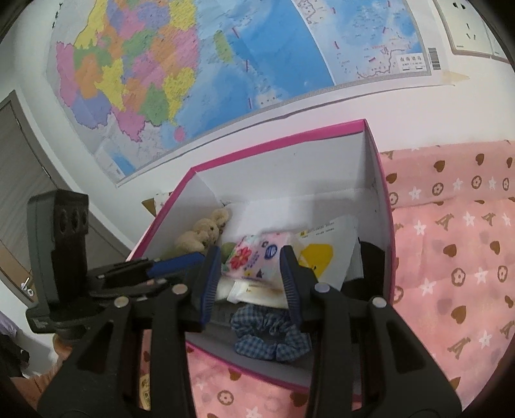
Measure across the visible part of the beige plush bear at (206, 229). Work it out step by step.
Physical size ≈ 4.3 cm
Edge pixels: (198, 221), (217, 239)
Apparent size = √((217 − 198)² + (239 − 221)²) = 26 px
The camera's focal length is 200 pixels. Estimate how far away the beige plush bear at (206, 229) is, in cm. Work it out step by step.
Depth = focal length × physical size / apparent size = 200 × 4.3 / 26 = 33.1 cm
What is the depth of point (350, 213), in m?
0.234
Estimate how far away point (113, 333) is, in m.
0.045
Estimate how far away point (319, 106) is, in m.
0.218
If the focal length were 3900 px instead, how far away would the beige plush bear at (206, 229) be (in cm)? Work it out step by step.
Depth = focal length × physical size / apparent size = 3900 × 4.3 / 26 = 645.0 cm
